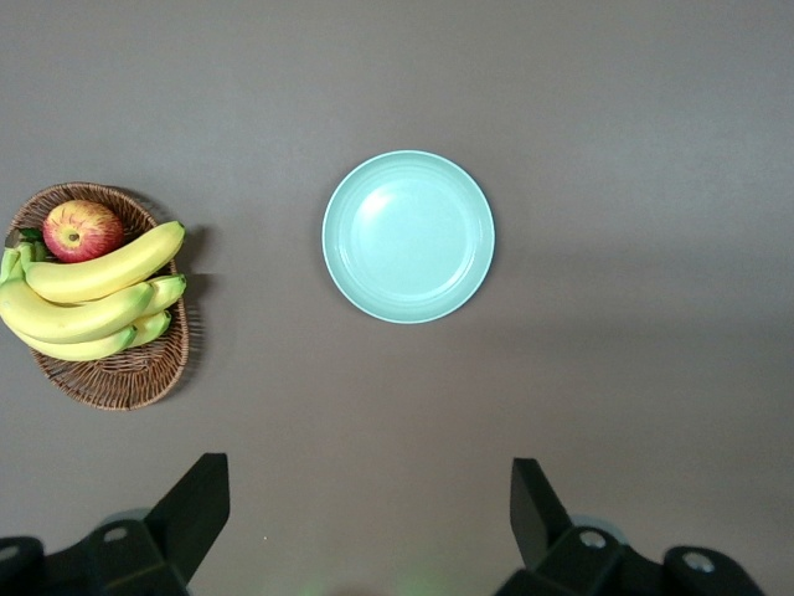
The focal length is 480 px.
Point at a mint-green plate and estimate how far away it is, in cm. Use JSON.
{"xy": [408, 237], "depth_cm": 57.6}
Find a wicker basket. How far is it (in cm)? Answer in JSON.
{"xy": [118, 374], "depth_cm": 62.2}
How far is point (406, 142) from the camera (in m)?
0.56
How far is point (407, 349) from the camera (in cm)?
61.0
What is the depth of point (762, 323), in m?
0.59
